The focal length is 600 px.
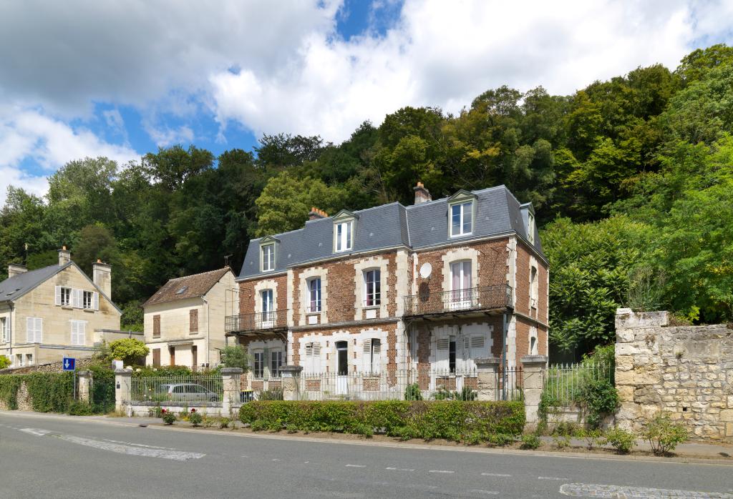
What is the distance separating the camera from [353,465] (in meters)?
10.8

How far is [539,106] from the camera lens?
130ft

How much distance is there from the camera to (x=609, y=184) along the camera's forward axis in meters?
36.2

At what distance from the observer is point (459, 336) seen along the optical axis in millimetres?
23266

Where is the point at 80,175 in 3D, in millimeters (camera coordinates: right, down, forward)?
(-35218, -9124, 73750)

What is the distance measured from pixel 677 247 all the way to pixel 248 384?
1966cm

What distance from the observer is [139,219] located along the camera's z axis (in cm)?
5534

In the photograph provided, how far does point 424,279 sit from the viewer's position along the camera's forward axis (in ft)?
80.5

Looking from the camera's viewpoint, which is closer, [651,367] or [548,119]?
[651,367]

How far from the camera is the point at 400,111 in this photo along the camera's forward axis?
41.0m

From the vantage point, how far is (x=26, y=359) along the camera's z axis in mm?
36625

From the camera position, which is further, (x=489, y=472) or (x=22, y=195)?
(x=22, y=195)

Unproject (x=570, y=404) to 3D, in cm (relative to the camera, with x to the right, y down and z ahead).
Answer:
(485, 369, 1420)

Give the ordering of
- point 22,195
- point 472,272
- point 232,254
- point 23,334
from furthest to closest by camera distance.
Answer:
point 22,195 > point 232,254 > point 23,334 > point 472,272

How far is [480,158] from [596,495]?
30.3 m

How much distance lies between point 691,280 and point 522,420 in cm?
773

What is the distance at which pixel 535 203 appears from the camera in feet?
117

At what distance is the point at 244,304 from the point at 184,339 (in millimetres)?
7519

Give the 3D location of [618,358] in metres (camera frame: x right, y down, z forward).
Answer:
(5.93, 2.57, 14.12)

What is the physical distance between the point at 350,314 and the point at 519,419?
12.6m

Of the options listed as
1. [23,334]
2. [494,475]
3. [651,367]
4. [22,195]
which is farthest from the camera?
[22,195]

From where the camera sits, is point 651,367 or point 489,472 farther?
point 651,367

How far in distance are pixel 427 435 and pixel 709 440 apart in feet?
20.2
